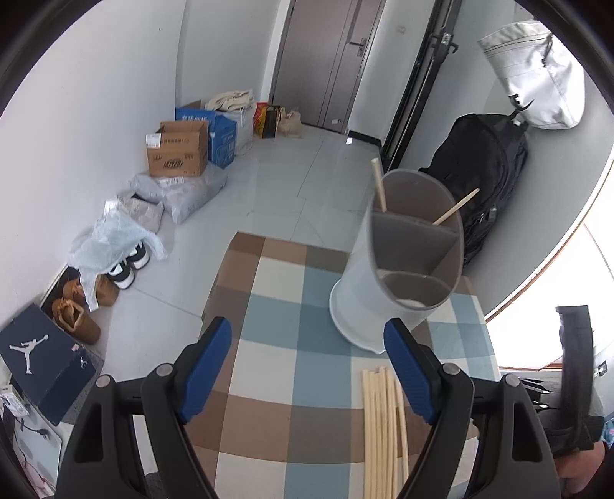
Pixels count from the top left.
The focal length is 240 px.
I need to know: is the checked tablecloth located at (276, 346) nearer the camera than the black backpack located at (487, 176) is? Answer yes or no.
yes
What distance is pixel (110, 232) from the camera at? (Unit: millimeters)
about 545 mm
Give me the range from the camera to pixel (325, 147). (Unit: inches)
about 65.5 in
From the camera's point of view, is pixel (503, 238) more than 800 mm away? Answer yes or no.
no
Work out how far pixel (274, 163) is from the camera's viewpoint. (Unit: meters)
about 1.307 m
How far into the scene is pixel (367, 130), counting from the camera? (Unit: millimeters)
about 1922 mm
